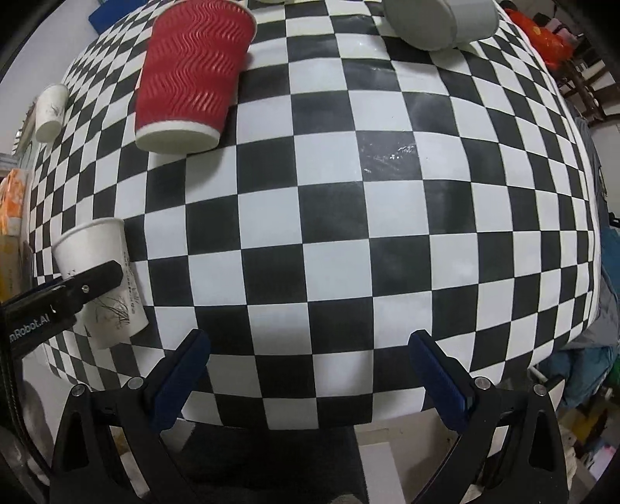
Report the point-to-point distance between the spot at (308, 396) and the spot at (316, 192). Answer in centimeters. Approximately 15.6 centimetres
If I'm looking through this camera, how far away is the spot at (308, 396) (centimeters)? Approximately 17.1 centimetres
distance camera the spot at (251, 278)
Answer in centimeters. Approximately 16.8 centimetres
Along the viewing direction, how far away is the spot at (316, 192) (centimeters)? Approximately 16.1 centimetres
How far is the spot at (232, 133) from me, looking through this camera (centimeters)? Approximately 16.1 centimetres
